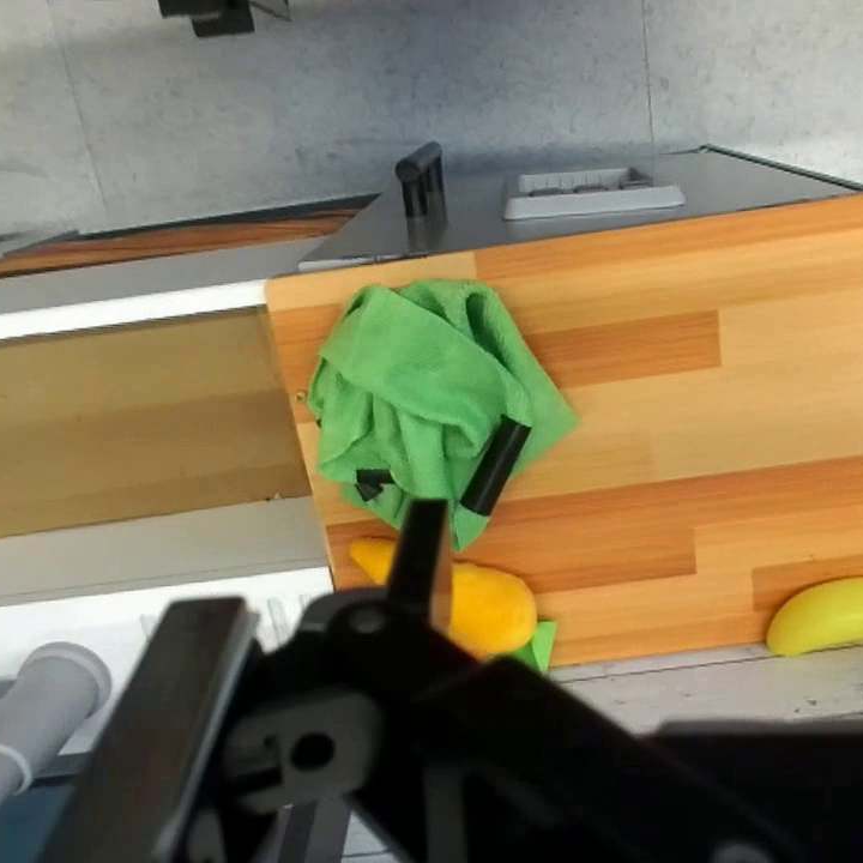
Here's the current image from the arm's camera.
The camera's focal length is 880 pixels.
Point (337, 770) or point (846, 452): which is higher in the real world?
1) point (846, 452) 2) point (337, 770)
2
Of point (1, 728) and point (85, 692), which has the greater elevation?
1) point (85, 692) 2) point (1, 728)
2
